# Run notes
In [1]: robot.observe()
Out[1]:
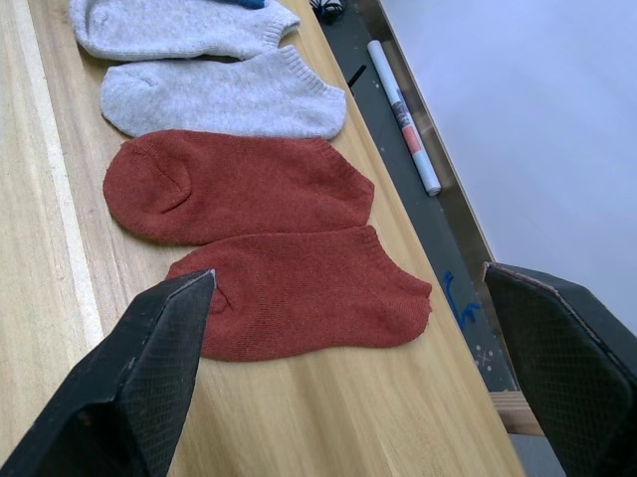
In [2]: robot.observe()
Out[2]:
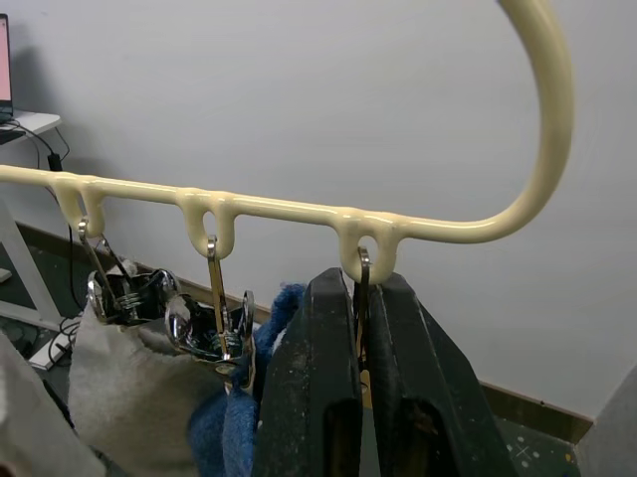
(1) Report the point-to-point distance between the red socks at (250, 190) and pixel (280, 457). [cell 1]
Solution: Just about 7.1 inches.
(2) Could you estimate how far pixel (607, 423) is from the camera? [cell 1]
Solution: Pixel (607, 423) sits about 2.4 inches away.
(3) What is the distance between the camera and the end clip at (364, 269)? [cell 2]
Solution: Its depth is about 3.4 inches.
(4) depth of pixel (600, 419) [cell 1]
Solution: Estimated at 2.4 inches.
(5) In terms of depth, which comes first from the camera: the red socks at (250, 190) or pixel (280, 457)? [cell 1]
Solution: Looks like pixel (280, 457).
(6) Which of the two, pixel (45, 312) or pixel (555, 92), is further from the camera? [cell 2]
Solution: Probably pixel (45, 312).
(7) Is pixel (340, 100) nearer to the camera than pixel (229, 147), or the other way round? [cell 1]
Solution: The closer one is pixel (229, 147).
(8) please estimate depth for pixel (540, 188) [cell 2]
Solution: I'd estimate 2.8 inches.
